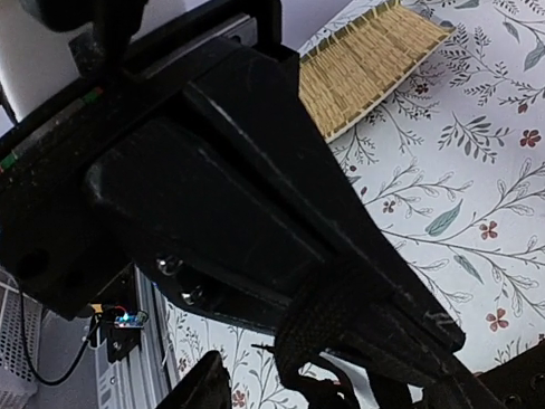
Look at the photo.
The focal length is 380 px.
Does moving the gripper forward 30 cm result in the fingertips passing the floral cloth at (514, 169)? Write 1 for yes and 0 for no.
1
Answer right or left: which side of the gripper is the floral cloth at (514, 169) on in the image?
right
